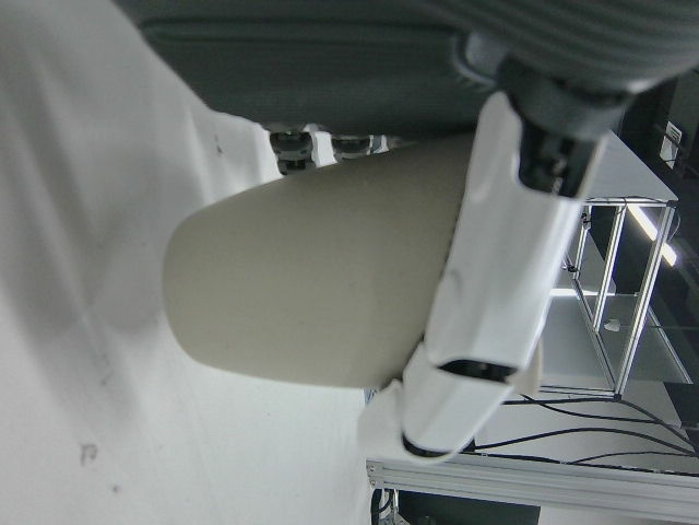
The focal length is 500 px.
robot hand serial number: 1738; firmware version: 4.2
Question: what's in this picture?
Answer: a robot hand with white and black fingers is gripping a smooth, beige, rounded object above a white surface.

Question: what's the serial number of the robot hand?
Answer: it's 1738

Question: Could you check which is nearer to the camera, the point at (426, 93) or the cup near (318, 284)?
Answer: point at (426, 93)

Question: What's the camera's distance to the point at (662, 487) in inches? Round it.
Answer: 27

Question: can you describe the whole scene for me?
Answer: a close-up, tilted view shows a robotic hand with white finger segments and dark grey parts wrapped around a smooth beige object. below it is a white surface with a few small dark marks and soft shadows. on the right there's a metal frame, some black cables and a bright strip of light in a darker background.

